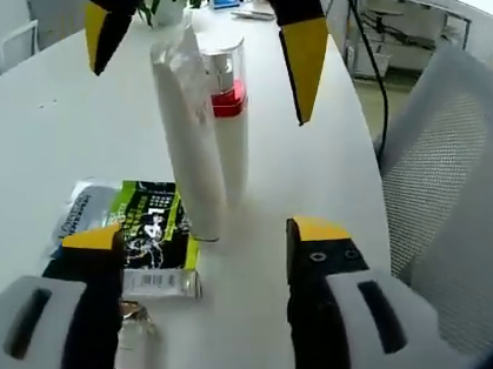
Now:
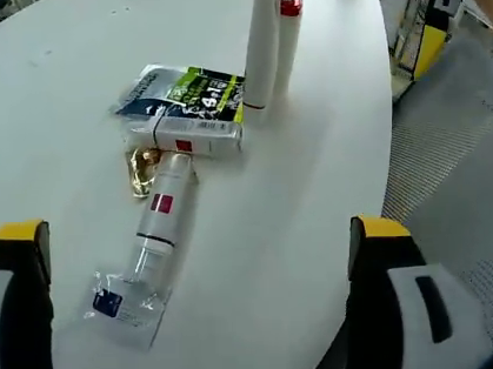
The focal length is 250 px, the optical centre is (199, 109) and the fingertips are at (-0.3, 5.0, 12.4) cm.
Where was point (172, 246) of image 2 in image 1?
out of view
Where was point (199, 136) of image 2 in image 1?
[145, 296]
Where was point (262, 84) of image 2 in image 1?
[209, 218]
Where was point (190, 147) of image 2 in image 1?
[138, 305]
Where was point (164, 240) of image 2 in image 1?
out of view
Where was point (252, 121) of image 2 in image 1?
[209, 250]
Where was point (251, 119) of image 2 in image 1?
[207, 248]
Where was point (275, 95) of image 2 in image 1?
[232, 211]
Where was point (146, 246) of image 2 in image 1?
out of view
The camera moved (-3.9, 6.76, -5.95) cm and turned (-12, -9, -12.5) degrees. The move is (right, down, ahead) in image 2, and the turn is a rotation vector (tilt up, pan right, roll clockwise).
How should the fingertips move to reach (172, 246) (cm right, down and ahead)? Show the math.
Same point in image 1: out of view, so can't triangulate
Depth ≈ 16.8 cm
Right of the camera ≈ -2.1 cm
Down from the camera ≈ 10.4 cm
Offset = (right, down, depth) - fingertips = (-2.1, 10.4, 16.8) - (-0.3, 5.0, 12.4) = (-1.8, 5.4, 4.4) cm
Between the fingers? no
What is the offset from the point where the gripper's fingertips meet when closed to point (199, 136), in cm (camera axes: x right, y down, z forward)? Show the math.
Same point in image 1: (145, 296)
Lens distortion: too large to triangulate
Depth ≈ 22.6 cm
Right of the camera = (x - centre x) * depth / focal length = (199 - 199) * 22.6 / 250 = 0.0 cm
Down from the camera = (y - centre y) * depth / focal length = (136 - 109) * 22.6 / 250 = 2.4 cm
Offset = (right, down, depth) - fingertips = (0.0, 2.4, 22.6) - (-0.3, 5.0, 12.4) = (0.3, -2.6, 10.2) cm
Between the fingers? no
